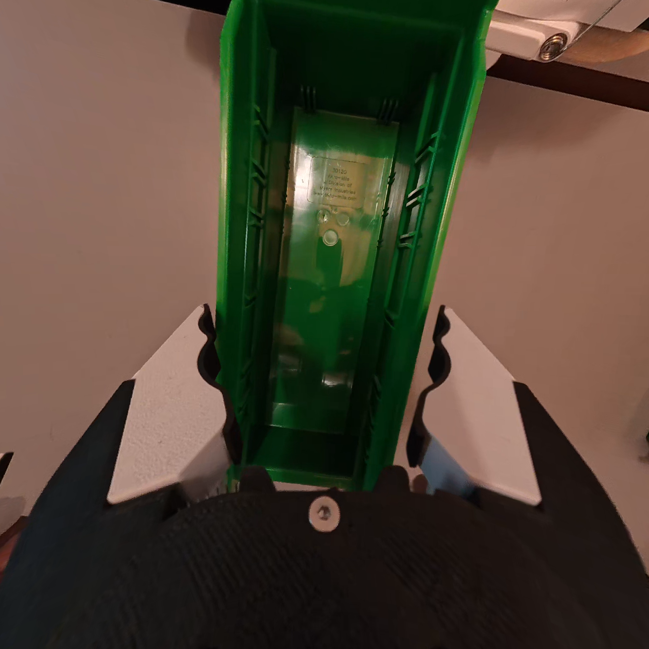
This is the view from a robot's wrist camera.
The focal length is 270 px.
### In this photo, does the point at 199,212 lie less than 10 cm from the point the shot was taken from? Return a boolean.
False

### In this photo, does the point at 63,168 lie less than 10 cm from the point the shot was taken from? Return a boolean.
False

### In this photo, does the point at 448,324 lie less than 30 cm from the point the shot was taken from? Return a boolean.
True

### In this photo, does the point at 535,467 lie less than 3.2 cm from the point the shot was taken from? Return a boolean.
False

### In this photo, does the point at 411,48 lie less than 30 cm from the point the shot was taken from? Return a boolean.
True

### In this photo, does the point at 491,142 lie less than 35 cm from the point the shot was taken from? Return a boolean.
True

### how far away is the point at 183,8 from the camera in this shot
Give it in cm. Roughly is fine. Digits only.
23

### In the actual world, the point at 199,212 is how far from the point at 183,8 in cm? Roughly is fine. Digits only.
16

